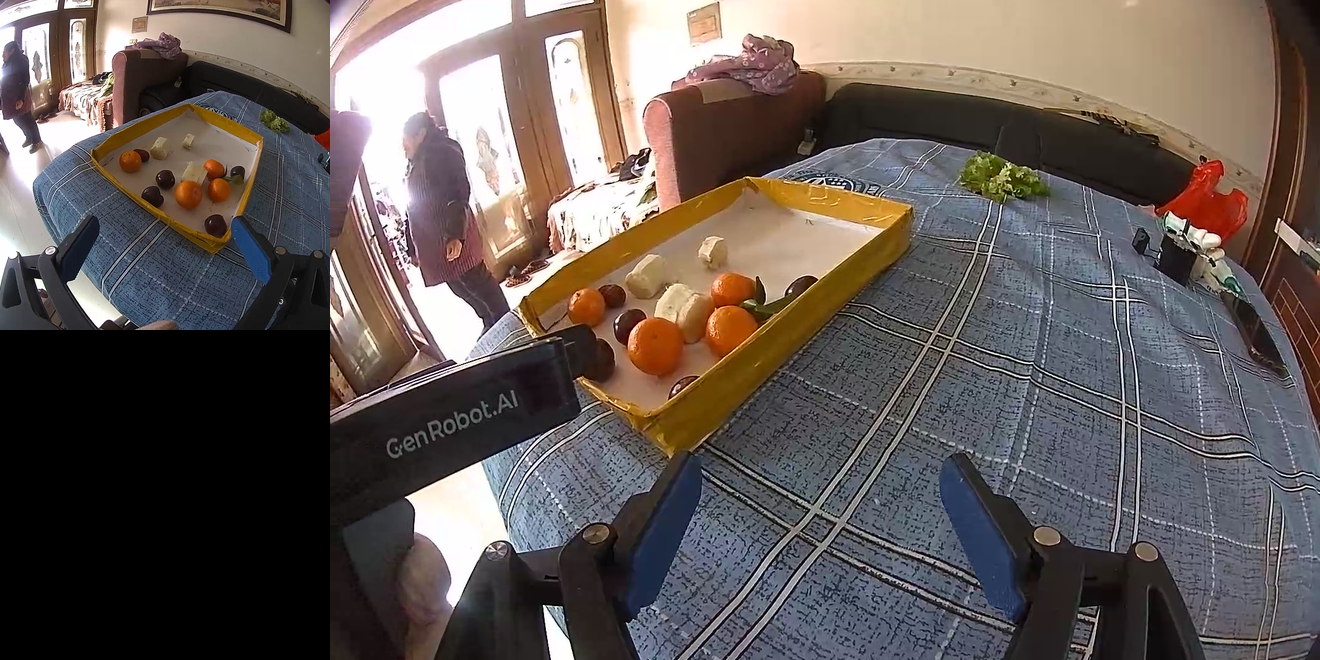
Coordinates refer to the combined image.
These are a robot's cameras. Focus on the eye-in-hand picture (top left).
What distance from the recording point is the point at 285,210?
21.8 cm

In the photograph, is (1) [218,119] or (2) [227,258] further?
(1) [218,119]

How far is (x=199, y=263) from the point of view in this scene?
14.8 centimetres

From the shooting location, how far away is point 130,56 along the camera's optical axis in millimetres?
1038

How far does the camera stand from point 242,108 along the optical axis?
1.855 feet

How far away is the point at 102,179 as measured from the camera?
22.6 centimetres

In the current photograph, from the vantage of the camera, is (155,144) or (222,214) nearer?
(222,214)

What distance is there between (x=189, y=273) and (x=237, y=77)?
169.8 centimetres

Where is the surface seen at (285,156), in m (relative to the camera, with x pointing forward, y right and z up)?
(0.350, 0.347, 0.028)

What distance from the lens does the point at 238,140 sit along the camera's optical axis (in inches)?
14.41

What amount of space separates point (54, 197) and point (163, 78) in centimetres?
156.8

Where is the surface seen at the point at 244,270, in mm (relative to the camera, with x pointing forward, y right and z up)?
(141, 98, -129)

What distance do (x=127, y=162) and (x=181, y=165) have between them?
9.4 cm

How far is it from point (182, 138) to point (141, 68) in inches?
46.88

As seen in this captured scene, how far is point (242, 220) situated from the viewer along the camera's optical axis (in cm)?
9.2

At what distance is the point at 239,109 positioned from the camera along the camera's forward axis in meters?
0.54

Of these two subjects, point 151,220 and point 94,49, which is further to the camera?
point 94,49
